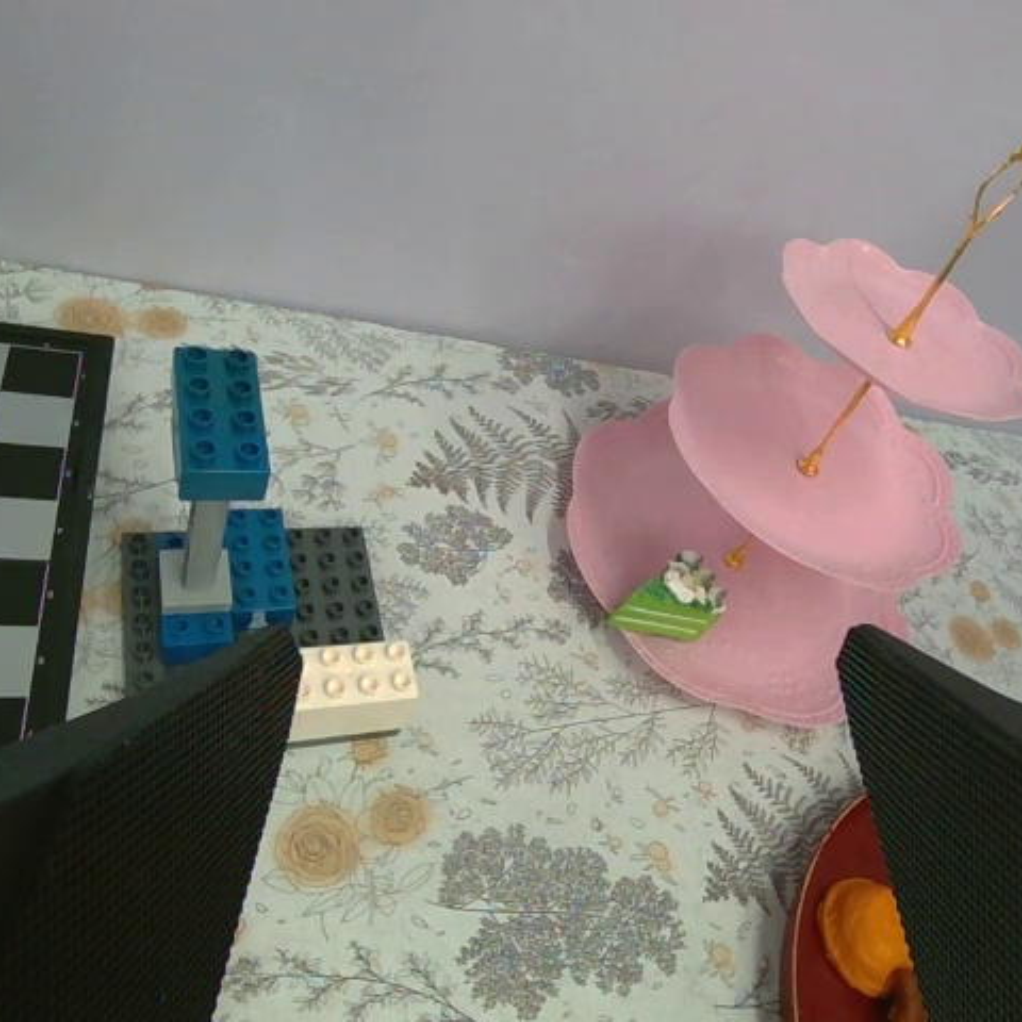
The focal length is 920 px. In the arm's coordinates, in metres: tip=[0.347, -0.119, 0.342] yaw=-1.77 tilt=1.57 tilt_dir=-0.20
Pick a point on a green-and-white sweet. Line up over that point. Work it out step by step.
Green-and-white sweet: pixel (671, 607)
Going straight down, the gripper lands: below the image
Offset right in the image: about 0.169 m
Offset up in the image: about 0.229 m
Image right, in the arm's axes = (cos(yaw), sin(yaw)) = (cos(-1.77), sin(-1.77)) = (-0.198, -0.980)
Image up, in the arm's axes = (-sin(yaw), cos(yaw)) = (0.980, -0.198)
Move = offset right * image right + offset up * image up = 0.169 * (-0.198, -0.980) + 0.229 * (0.980, -0.198) = (0.191, -0.211) m
Target = tip + move = (0.347, -0.119) + (0.191, -0.211) = (0.538, -0.330) m
Length of the move = sqrt(0.191^2 + (-0.211)^2) = 0.285 m
Lined up to begin with (within 0.02 m)? 0.285 >= 0.02, so no
